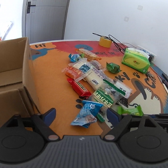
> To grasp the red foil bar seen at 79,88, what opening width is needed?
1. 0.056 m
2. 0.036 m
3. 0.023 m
3. 0.023 m
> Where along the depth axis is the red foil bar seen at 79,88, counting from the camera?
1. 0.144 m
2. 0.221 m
2. 0.221 m
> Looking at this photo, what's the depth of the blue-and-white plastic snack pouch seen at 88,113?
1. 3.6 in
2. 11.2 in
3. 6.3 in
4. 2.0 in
3. 6.3 in
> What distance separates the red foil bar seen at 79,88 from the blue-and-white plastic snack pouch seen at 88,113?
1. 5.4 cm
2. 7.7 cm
2. 7.7 cm
